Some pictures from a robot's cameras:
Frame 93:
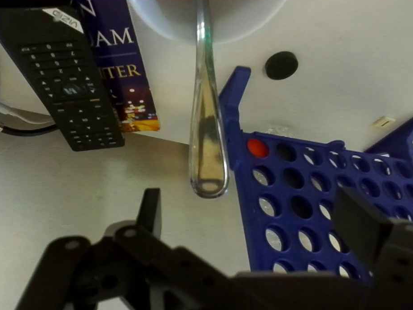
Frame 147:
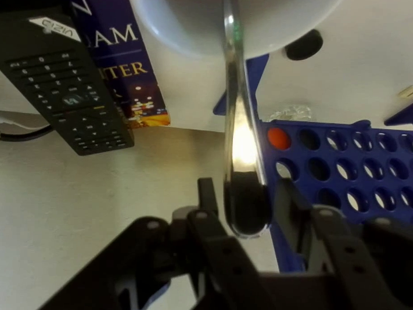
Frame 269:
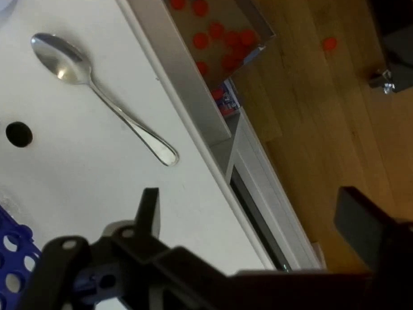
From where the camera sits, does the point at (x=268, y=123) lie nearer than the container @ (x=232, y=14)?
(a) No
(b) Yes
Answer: a
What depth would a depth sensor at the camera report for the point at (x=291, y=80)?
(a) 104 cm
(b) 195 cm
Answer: a
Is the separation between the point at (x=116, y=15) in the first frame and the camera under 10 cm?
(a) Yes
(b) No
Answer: b
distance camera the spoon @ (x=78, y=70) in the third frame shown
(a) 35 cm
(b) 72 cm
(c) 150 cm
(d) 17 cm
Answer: a
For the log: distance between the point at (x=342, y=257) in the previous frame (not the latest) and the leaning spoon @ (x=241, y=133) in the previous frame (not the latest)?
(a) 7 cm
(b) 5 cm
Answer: a
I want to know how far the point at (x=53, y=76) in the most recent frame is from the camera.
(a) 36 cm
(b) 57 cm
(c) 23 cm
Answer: a
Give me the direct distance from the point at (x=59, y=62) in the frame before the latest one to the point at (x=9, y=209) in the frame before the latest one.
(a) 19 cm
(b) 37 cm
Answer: a
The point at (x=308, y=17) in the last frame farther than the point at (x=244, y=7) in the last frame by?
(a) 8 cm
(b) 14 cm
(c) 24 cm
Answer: c
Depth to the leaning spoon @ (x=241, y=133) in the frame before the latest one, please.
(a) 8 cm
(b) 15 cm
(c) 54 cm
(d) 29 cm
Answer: b
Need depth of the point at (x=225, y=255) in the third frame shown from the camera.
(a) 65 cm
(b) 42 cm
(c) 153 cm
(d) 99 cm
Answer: b
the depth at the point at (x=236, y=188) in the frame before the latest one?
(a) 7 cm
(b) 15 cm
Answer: b
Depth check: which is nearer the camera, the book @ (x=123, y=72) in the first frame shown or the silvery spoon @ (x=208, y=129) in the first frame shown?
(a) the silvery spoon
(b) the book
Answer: a
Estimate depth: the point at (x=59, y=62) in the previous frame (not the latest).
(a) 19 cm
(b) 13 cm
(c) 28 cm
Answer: a
